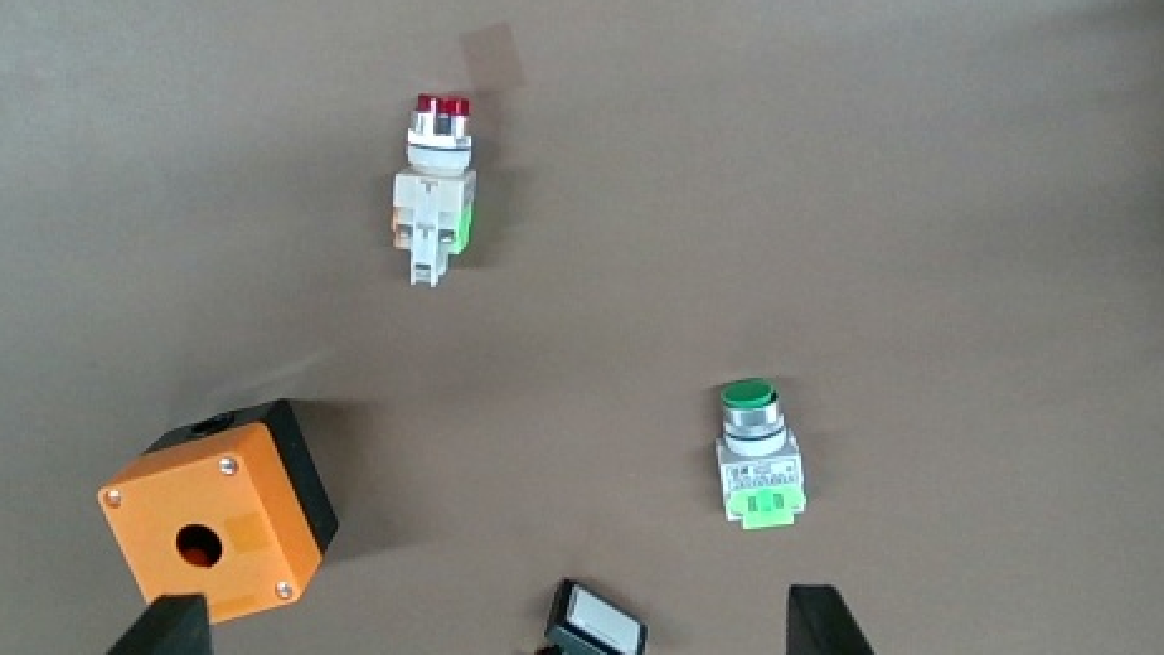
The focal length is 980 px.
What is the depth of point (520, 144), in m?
0.449
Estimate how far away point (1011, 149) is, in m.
0.436
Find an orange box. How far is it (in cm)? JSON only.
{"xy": [217, 510], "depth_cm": 42.9}
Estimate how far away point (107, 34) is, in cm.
44.8
